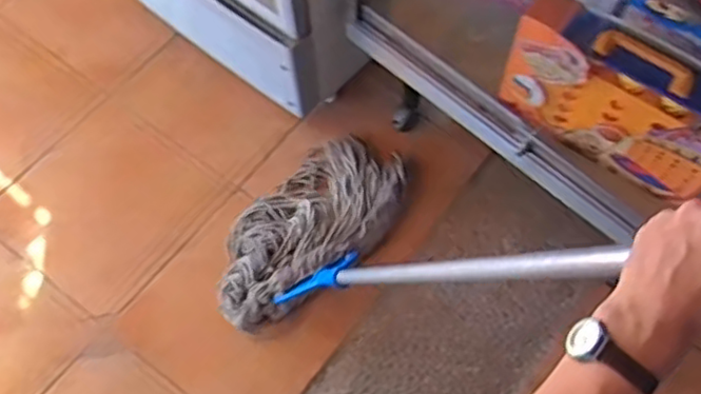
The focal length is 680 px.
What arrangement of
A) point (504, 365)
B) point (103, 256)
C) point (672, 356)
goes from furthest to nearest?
point (103, 256)
point (504, 365)
point (672, 356)

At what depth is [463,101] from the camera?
1240 millimetres

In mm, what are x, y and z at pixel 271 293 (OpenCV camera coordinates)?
(-152, 191, 1342)

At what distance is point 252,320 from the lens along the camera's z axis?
4.463 feet

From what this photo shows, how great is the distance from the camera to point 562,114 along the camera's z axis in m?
1.113

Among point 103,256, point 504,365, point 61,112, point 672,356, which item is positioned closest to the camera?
point 672,356

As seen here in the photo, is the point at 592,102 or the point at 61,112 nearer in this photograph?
the point at 592,102

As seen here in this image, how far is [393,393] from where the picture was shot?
130.3 cm

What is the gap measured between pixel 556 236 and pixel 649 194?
1.074 feet

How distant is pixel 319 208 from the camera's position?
56.62 inches

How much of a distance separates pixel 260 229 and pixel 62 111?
0.553 meters

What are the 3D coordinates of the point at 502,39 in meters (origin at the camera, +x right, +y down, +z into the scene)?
(0.338, -0.346, 1.482)

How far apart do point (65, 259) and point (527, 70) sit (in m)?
1.003

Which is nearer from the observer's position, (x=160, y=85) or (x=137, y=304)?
(x=137, y=304)

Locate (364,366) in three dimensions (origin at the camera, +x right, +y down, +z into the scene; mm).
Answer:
(30, 335, 1325)

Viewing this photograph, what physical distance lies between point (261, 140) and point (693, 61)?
923mm

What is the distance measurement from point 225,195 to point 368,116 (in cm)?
36.5

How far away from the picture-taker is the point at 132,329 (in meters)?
1.374

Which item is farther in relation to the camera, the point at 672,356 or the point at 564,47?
the point at 564,47

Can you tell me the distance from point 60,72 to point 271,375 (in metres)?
0.869

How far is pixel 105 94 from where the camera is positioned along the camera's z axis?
1618 millimetres

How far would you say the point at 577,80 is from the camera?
1017 millimetres

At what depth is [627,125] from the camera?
103.5cm
